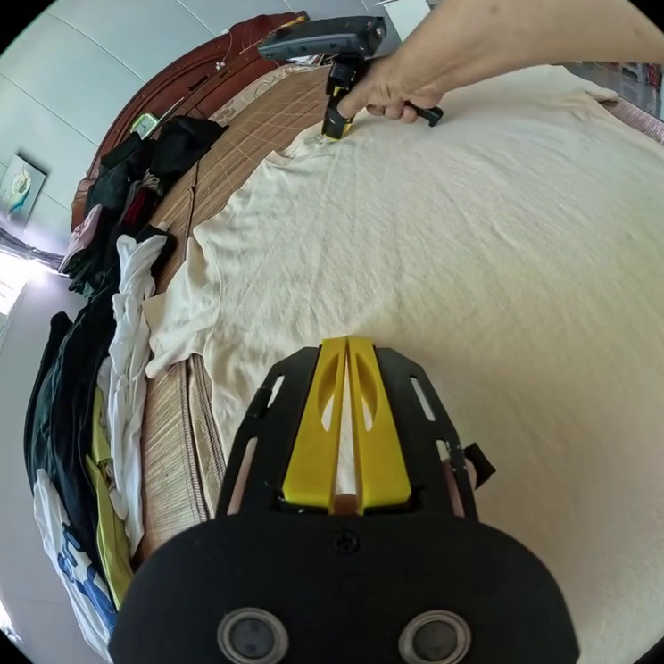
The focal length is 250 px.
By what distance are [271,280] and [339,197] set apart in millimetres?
124

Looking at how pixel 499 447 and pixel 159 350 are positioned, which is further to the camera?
pixel 159 350

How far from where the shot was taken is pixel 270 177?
0.385 metres

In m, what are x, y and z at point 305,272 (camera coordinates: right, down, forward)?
(-0.026, -0.059, 0.246)

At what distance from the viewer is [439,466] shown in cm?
6.3

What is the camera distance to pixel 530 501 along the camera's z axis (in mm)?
91

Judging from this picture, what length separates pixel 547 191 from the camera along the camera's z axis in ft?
0.497

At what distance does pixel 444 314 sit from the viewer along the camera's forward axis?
0.163 metres

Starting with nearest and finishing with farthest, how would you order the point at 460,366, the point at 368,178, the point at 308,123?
the point at 460,366 → the point at 368,178 → the point at 308,123

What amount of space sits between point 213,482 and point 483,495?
0.760 feet

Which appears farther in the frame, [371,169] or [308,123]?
[308,123]

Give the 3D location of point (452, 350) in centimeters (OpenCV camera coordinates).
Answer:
(7.8, 1.1, 15.1)

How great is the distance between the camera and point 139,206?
1.014 m

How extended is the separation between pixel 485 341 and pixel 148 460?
0.439 metres

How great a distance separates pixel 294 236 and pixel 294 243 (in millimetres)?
14

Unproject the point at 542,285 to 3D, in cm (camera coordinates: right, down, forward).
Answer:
(14.2, -3.4, 13.4)

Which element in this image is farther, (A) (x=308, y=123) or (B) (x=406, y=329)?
(A) (x=308, y=123)

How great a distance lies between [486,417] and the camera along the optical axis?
12.5 cm

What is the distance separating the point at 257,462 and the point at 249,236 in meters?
0.326

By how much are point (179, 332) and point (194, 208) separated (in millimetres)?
463

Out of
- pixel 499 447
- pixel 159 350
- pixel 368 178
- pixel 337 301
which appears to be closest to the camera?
pixel 499 447

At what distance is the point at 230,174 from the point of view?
1.797ft

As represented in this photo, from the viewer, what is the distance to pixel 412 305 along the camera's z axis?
6.99 inches
